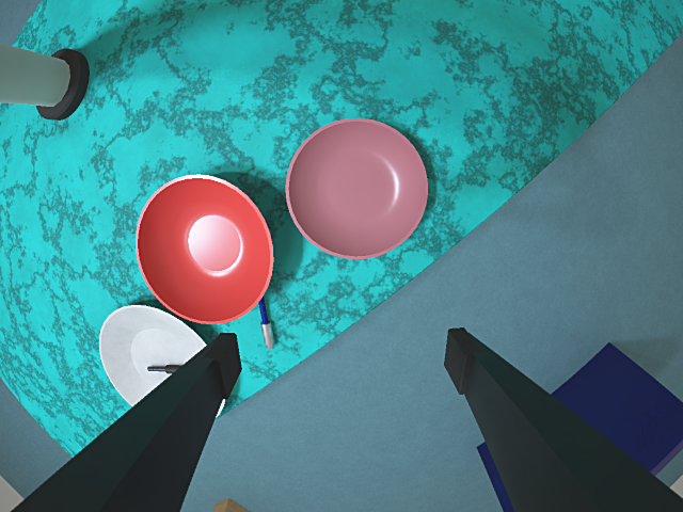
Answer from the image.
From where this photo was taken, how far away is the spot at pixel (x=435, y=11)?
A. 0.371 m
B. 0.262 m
B.
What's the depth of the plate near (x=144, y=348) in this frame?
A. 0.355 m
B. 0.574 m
A.
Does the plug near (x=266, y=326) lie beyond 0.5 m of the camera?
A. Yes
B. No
B.
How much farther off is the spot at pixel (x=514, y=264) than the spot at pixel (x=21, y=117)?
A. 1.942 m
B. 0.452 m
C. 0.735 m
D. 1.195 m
C.
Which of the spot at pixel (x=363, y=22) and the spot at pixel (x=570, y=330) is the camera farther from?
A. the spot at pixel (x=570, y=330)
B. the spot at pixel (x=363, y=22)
A.
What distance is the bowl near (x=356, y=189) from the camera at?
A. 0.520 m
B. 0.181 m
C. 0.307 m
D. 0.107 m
C.
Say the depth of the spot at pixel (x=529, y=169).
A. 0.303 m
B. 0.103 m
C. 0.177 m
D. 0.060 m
A.
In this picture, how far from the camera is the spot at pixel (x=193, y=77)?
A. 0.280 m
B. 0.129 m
A.
